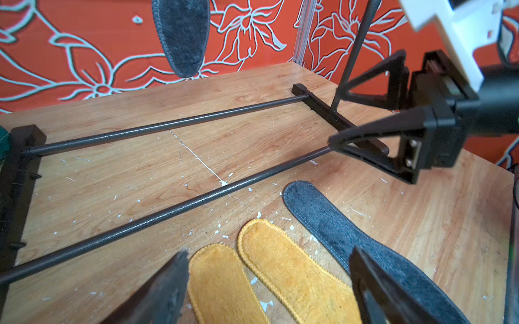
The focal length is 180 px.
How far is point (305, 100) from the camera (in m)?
0.519
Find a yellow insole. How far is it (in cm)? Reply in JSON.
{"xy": [318, 298], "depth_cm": 20.0}
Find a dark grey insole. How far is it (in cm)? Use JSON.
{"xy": [323, 219], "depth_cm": 26.7}
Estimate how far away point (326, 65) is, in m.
0.748
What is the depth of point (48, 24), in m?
0.336
